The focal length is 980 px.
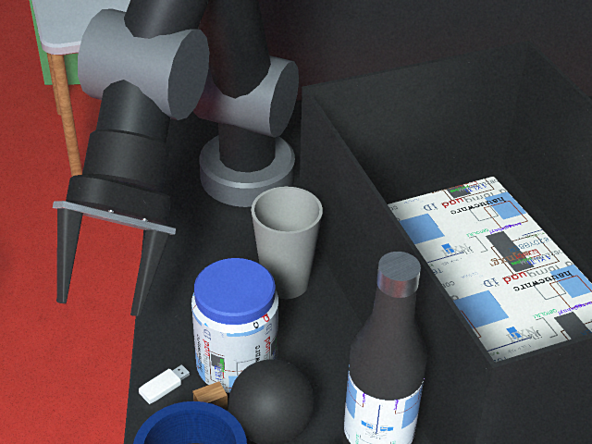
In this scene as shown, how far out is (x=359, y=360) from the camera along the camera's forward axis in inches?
29.51

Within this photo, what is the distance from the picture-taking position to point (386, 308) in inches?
28.07

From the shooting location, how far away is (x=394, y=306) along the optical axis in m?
0.709

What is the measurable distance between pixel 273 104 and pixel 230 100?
1.77 inches

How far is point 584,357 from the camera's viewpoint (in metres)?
0.750

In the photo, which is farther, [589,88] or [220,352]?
[589,88]

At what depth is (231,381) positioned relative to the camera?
0.885 m

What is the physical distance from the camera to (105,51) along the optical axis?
85.2 centimetres

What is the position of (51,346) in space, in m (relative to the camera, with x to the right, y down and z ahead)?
(-0.534, 0.272, 2.148)

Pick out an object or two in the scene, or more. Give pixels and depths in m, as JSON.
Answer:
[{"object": "bottle", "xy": [388, 360], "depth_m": 0.735}, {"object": "jar", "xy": [233, 319], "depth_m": 0.834}]

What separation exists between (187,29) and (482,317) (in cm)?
37.0

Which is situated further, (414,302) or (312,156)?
(312,156)

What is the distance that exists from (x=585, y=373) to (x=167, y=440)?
0.353m

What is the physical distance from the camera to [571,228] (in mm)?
1046

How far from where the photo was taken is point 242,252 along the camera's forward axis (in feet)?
3.419

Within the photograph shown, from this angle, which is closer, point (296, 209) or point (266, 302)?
point (266, 302)

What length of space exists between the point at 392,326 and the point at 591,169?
0.370 metres

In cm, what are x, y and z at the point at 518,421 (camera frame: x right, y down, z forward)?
(17.6, 15.7, 77.7)
